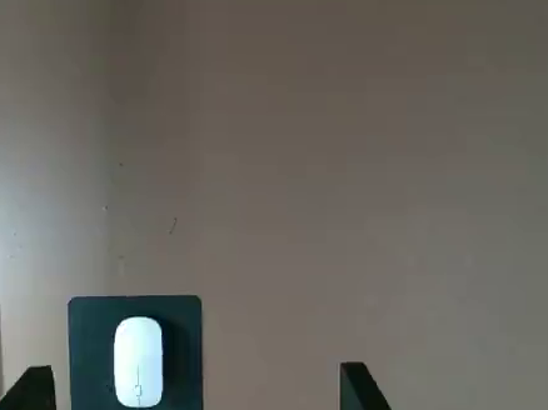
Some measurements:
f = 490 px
A gripper closing on the white mouse needs an opening of about 0.056 m.
End to end, the white mouse spans about 0.108 m.
The depth of the white mouse is 0.566 m.
